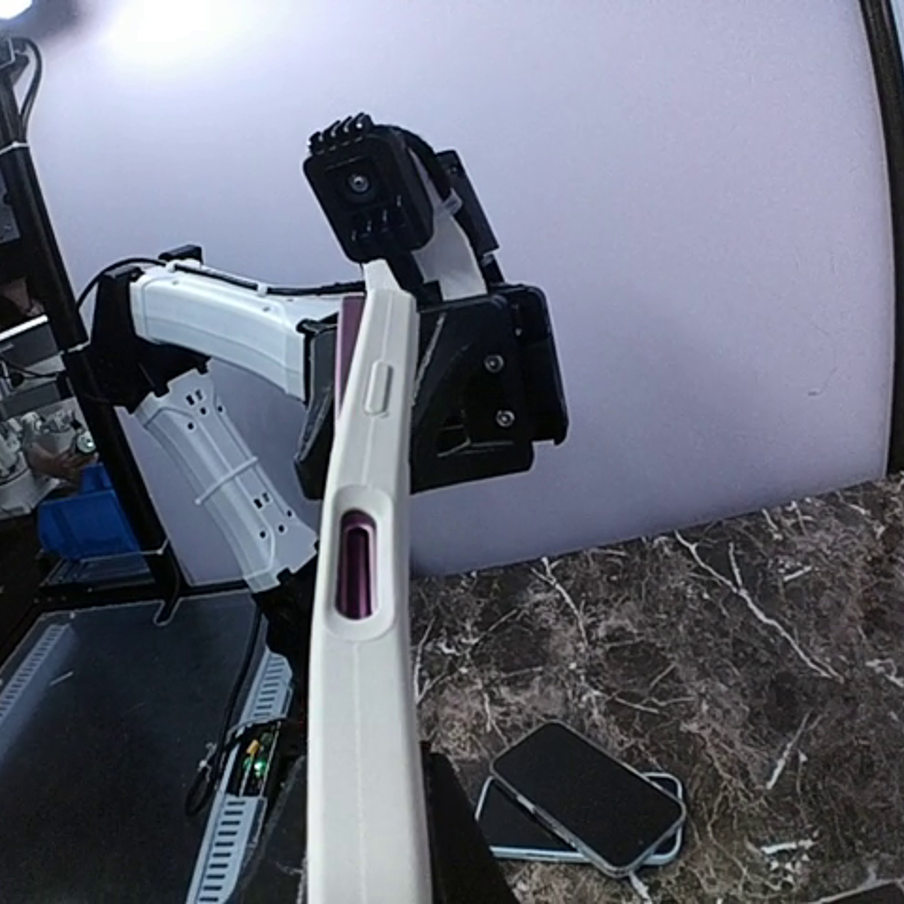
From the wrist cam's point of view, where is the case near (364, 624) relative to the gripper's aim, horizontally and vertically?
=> 1 mm to the left / 37 mm up
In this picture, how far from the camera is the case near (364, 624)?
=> 75 mm
